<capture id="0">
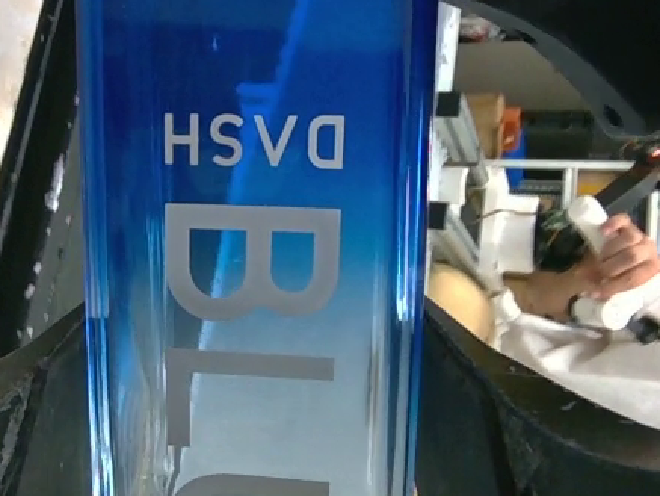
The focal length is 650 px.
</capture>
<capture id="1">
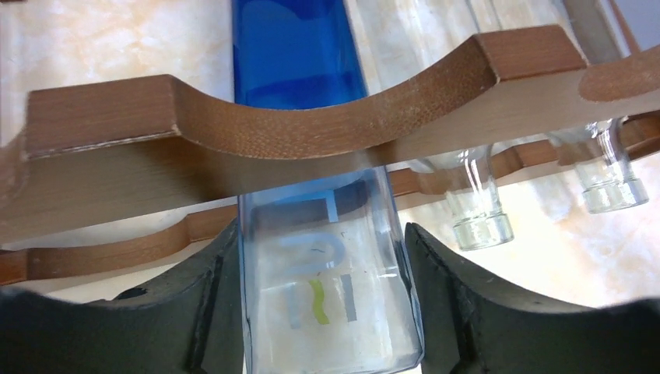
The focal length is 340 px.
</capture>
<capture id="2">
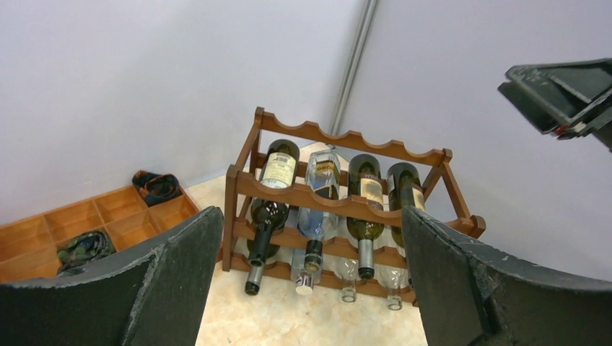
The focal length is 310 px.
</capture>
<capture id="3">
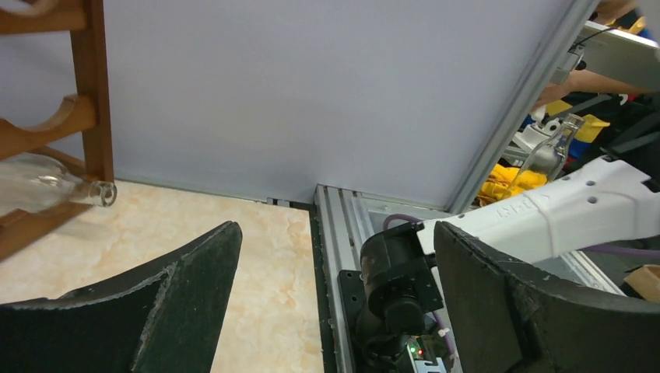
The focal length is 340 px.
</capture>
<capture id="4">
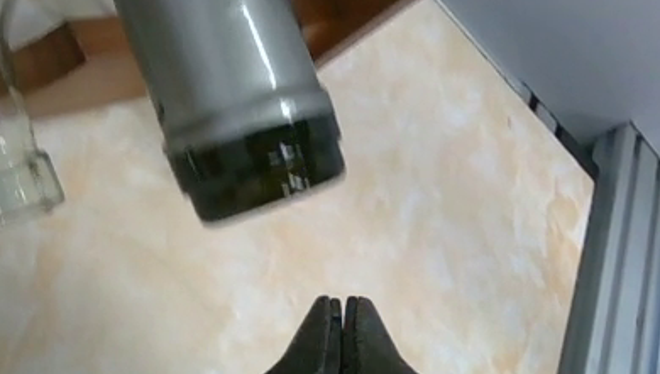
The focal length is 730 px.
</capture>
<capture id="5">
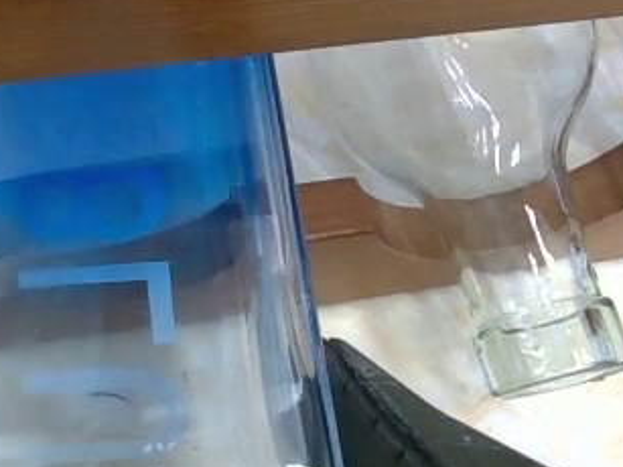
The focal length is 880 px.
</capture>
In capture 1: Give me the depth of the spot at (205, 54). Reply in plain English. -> I'd estimate 24cm.
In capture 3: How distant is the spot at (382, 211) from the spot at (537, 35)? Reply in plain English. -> About 39cm.
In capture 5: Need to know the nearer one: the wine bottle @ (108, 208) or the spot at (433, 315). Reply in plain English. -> The wine bottle @ (108, 208) is closer to the camera.
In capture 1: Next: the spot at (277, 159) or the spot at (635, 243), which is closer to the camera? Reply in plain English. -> The spot at (277, 159) is the nearer one.
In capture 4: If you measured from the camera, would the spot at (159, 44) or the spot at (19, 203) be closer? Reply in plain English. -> That's the spot at (159, 44).
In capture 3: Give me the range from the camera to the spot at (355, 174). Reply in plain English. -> Maybe 65cm.
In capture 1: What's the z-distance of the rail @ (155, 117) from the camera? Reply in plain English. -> 6cm or so.
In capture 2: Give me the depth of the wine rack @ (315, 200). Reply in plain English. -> 51cm from the camera.
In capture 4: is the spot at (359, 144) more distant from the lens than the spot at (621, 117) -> no
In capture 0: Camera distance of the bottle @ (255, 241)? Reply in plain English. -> Maybe 10cm.
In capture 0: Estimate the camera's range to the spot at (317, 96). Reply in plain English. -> Approximately 10cm.
